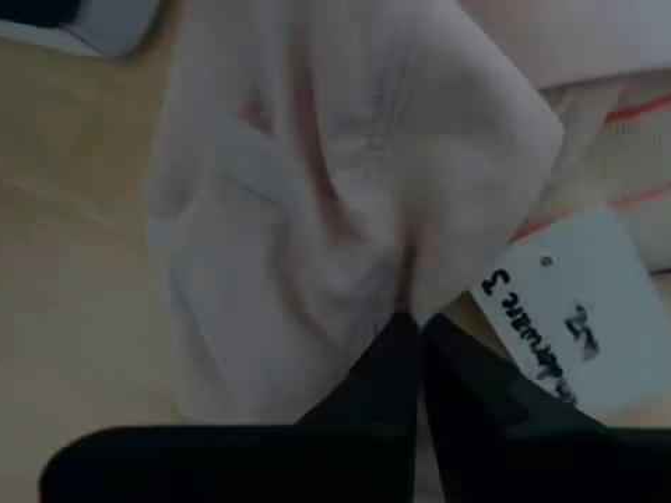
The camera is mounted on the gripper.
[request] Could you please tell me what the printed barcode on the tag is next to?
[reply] No barcode is visible; it has handwriting.
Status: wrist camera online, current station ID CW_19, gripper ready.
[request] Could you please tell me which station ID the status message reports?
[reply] The reported station ID is CW_19.
[request] From the camera's point of view, how much farther is the spot at pixel (x=20, y=340) than the spot at pixel (x=327, y=166)? Use a full sentence.
[reply] The spot at pixel (x=20, y=340) is farther from the camera than the spot at pixel (x=327, y=166) by 0.020 meters.
[request] If you stretched a string from the tag @ (x=575, y=324) straight to the spot at pixel (x=51, y=104), how long would it be? Use a full sentence.
[reply] The actual distance between the tag @ (x=575, y=324) and the spot at pixel (x=51, y=104) is close to 0.150 meters.
[request] Looking at this photo, what's the depth of the tag @ (x=575, y=324)? Use a full sentence.
[reply] The distance from the camera to the tag @ (x=575, y=324) comes out to 0.103 meters.
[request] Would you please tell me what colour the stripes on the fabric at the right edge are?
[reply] The stripes are red.
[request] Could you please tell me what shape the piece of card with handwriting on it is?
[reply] It is roughly rectangular.
